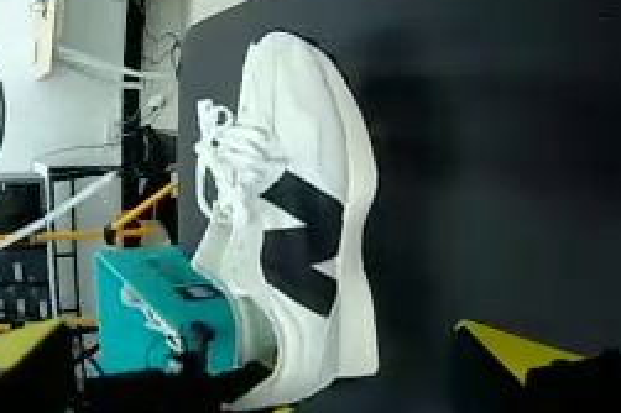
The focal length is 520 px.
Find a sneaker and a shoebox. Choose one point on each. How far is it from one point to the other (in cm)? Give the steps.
Sneaker: pixel (288, 161), depth ≈ 37.1 cm
Shoebox: pixel (157, 302), depth ≈ 63.8 cm
Gap in the image plane ≈ 23.9 cm
Depth gap = 63.8 - 37.1 = 26.7 cm
Straight-line distance = sqrt(gap in the image plane^2 + depth gap^2) = sqrt(23.9^2 + 26.7^2) = 35.8 cm
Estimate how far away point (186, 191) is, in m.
0.913
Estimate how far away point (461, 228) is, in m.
0.417
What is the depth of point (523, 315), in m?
0.359
